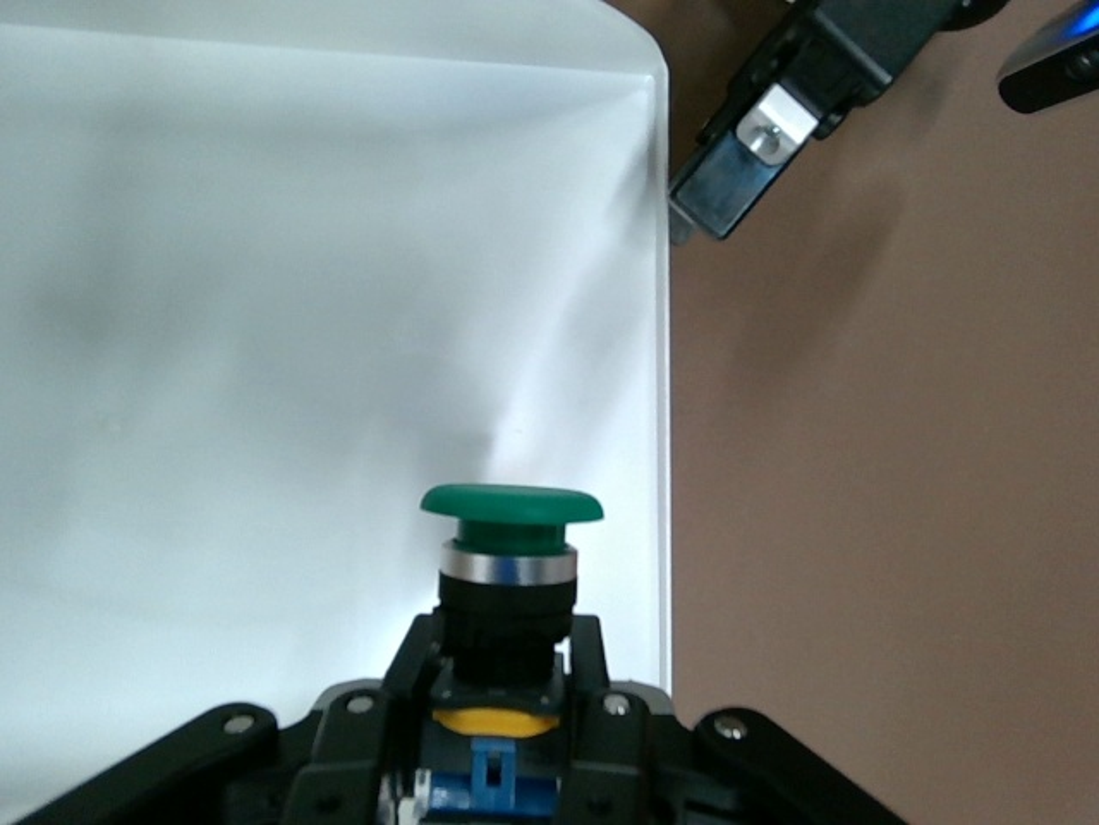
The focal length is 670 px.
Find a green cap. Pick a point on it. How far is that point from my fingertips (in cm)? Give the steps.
Where the fingertips would meet: at (510, 657), depth ≈ 16.4 cm
Green cap: at (505, 519), depth ≈ 13.0 cm
Forward = object depth - fingertip depth = 13.0 - 16.4 = -3.4 cm
Right of the fingertips ≈ 0.1 cm
Down from the fingertips ≈ -3.9 cm
Straight-line distance = √(forward² + right² + down²) = √((-3.4)² + 0.1² + (-3.9)²) = 5.2 cm
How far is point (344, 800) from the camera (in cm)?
8.8
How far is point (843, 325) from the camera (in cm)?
33.3
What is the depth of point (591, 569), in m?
0.25
